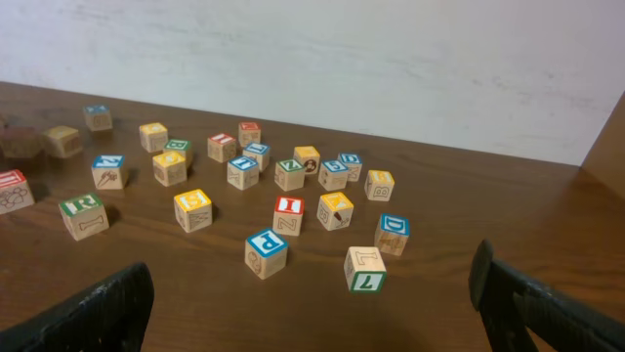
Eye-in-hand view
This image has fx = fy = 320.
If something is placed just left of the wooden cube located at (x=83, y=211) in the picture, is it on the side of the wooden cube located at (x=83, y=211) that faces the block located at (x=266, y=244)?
No
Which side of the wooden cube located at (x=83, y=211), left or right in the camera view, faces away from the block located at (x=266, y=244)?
Left
